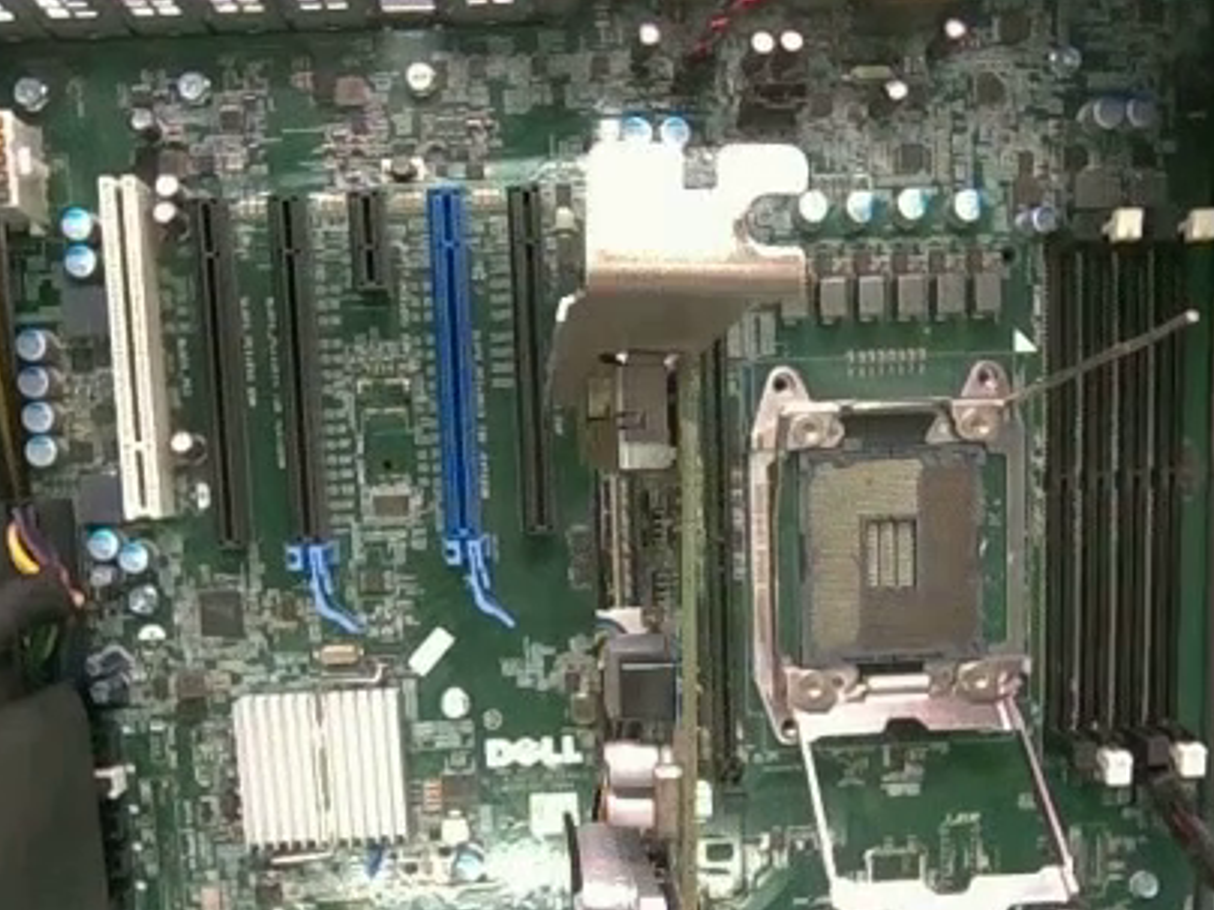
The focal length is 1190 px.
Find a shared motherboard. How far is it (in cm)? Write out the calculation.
Location: (398, 584)
Edge pixels: (82, 555), (1197, 471)
Size in the image = √((1197 - 82)² + (555 - 471)²) = 1118 px
True size ≈ 30.3 cm
Distance = focal length · true size / size in the image = 1190 · 30.3 / 1118 = 32.3 cm
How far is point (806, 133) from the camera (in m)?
0.312
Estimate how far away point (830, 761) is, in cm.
33.2
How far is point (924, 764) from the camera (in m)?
0.334
